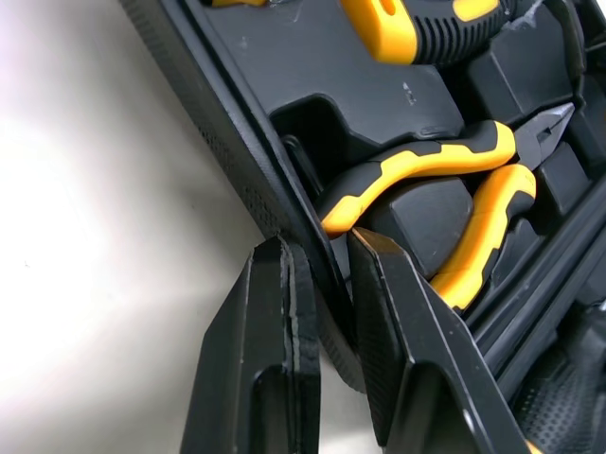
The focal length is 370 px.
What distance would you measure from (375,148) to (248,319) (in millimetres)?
67

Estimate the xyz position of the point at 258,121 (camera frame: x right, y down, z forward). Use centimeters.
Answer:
(-1.0, -2.4, 8.4)

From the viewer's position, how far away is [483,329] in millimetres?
116

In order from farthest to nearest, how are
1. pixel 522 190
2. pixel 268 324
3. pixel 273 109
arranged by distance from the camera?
pixel 522 190
pixel 273 109
pixel 268 324

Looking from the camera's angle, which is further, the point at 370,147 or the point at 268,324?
the point at 370,147

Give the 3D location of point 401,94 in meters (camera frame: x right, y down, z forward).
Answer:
(0.031, -0.042, 0.119)

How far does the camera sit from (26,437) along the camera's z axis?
0.267ft

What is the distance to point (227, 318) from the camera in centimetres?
6.5

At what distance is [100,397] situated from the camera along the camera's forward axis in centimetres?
8.8

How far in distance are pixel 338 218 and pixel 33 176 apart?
8.0 centimetres

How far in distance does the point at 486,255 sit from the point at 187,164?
0.10m

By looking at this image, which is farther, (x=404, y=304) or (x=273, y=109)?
(x=273, y=109)

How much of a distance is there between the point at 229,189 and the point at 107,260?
0.126ft

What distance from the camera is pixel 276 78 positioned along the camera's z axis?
97mm

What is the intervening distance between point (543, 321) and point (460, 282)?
4.5cm

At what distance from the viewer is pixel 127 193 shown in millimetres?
103

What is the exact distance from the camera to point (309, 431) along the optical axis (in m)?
0.06

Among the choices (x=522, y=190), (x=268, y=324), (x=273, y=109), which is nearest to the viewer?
(x=268, y=324)

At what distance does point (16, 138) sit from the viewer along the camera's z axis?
9.8 centimetres

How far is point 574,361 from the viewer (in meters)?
0.13

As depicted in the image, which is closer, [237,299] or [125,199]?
[237,299]

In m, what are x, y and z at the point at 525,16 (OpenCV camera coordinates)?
(0.096, -0.090, 0.159)

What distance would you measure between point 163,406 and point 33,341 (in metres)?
0.03
